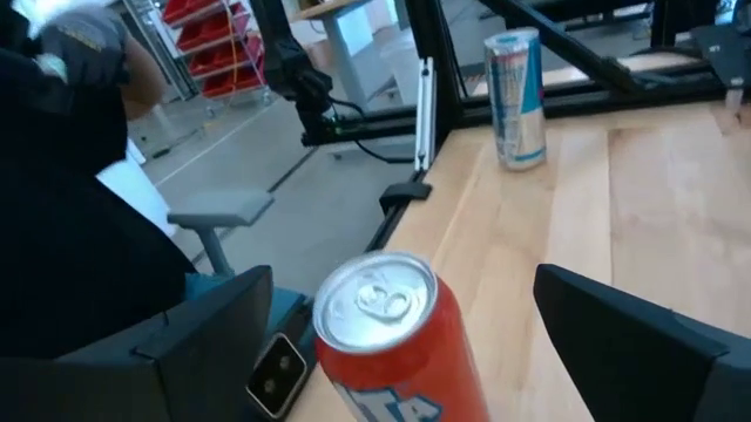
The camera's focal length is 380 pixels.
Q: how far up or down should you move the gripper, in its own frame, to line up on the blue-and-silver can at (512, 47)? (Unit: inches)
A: 3.0 in up
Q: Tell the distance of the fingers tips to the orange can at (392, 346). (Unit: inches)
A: 1.6 in
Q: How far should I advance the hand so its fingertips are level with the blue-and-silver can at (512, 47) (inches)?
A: 11.3 in
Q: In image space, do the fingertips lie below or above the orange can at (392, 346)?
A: above
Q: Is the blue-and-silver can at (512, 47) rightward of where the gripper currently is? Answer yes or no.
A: yes
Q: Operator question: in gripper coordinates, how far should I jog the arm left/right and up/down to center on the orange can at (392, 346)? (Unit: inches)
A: 0.1 in left; 1.5 in down
